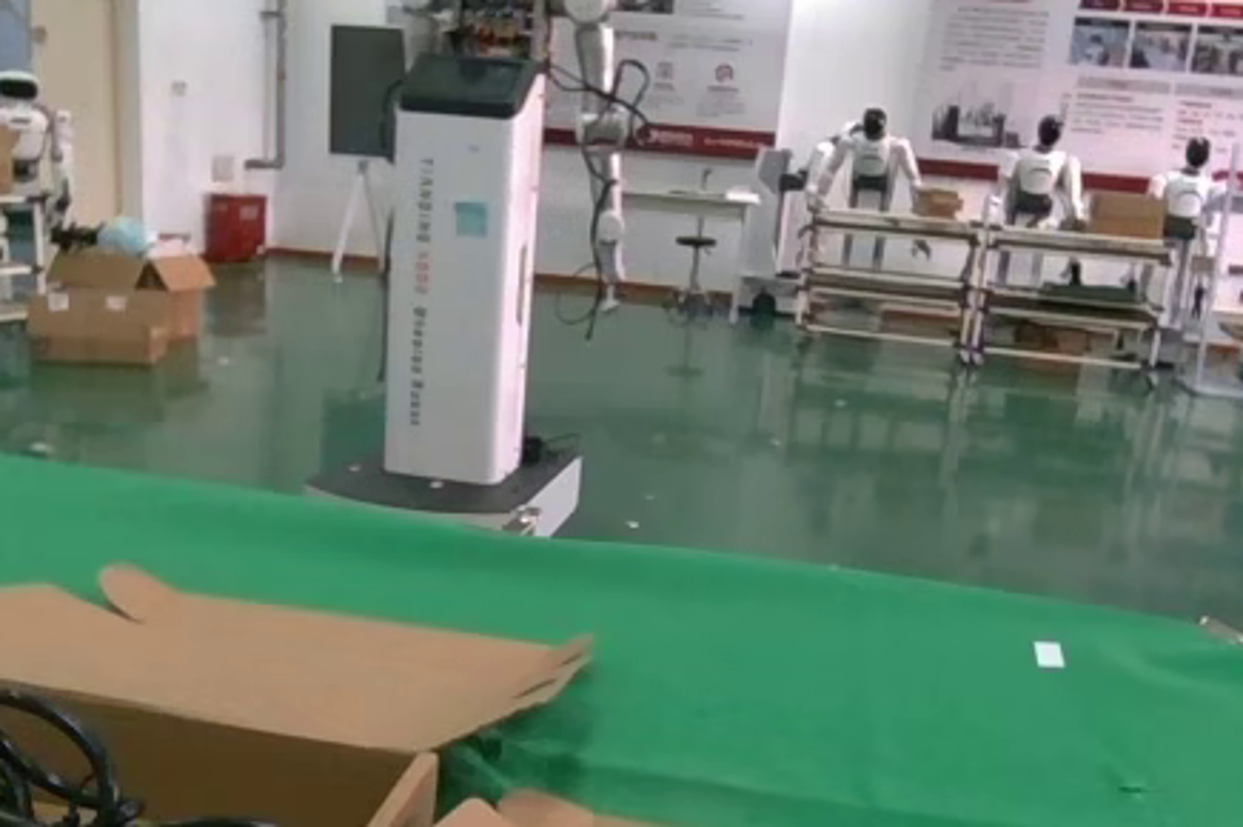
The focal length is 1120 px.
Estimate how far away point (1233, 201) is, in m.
5.75
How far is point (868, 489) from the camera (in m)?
3.78
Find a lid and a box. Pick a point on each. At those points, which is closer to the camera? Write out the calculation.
Lid: at (312, 674), depth ≈ 56.8 cm
Box: at (1116, 212), depth ≈ 570.8 cm
Compare the depths: 56.8 < 570.8
Closer to the camera: lid
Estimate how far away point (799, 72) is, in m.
6.44
